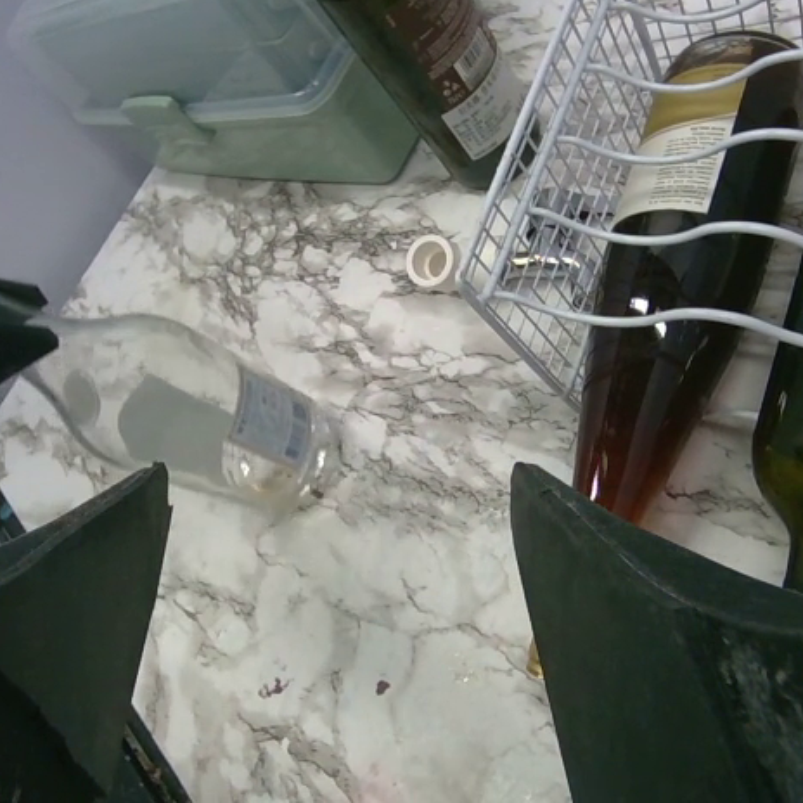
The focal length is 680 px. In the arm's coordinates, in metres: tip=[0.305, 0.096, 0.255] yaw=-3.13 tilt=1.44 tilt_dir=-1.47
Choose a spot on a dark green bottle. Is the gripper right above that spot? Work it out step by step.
Dark green bottle: pixel (414, 25)
Spot straight below the gripper: (632, 652)
Error right in the picture ≈ -0.014 m
Error up in the picture ≈ 0.317 m
Picture right, in the arm's axes = (cos(yaw), sin(yaw)) = (cos(-3.13), sin(-3.13)) = (-1.000, -0.012)
Picture up, in the arm's axes = (-sin(yaw), cos(yaw)) = (0.012, -1.000)
Move = error right × picture right + error up × picture up = -0.014 × (-1.000, -0.012) + 0.317 × (0.012, -1.000) = (0.018, -0.317) m
New position = tip + move = (0.305, 0.096) + (0.018, -0.317) = (0.323, -0.221) m
Length of the move = √(0.018² + (-0.317)²) = 0.318 m
Lined up (within 0.02 m)? 0.318 ≥ 0.02, so no
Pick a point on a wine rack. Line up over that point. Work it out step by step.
Wine rack: pixel (571, 196)
Spot straight below the gripper: (632, 652)
Error right in the picture ≈ 0.025 m, after correcting for the viewing angle (in raw pixels, the point is left of the landing spot)
Error up in the picture ≈ 0.268 m
Picture right, in the arm's axes = (cos(yaw), sin(yaw)) = (cos(-3.13), sin(-3.13)) = (-1.000, -0.012)
Picture up, in the arm's axes = (-sin(yaw), cos(yaw)) = (0.012, -1.000)
Move = error right × picture right + error up × picture up = 0.025 × (-1.000, -0.012) + 0.268 × (0.012, -1.000) = (-0.022, -0.268) m
New position = tip + move = (0.305, 0.096) + (-0.022, -0.268) = (0.283, -0.172) m
Length of the move = √((-0.022)² + (-0.268)²) = 0.269 m
Lined up before moving (within 0.02 m)? 0.269 ≥ 0.02, so no
